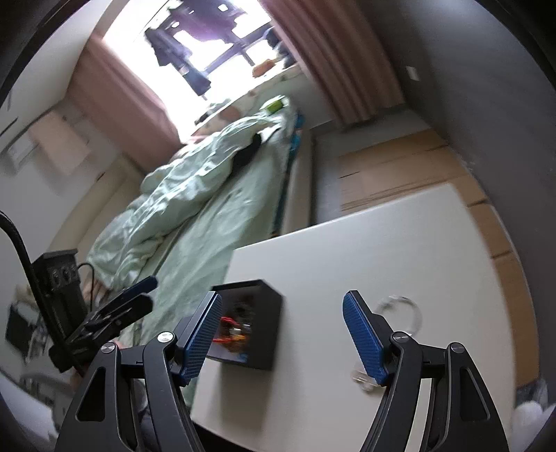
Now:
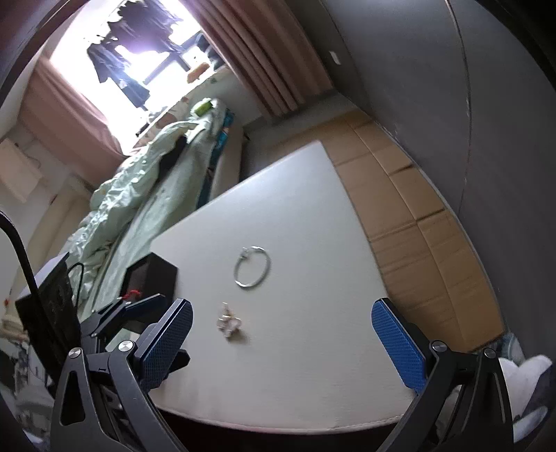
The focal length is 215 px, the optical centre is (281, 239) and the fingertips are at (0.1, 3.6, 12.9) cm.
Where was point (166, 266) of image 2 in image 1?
[273, 296]
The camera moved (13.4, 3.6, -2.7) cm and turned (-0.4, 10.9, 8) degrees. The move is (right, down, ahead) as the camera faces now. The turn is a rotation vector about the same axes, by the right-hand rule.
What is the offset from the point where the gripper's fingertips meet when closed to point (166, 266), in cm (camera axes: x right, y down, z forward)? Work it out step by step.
Match in image 1: (273, 296)
Lens distortion: too large to triangulate
Depth ≈ 31.4 cm
Right of the camera ≈ -18.7 cm
Down from the camera ≈ 4.5 cm
From the fingertips = (right, down, depth) − fingertips = (-18.7, 4.5, 31.4) − (0.1, 3.6, 12.9) = (-18.8, 0.9, 18.5) cm
Between the fingers? no
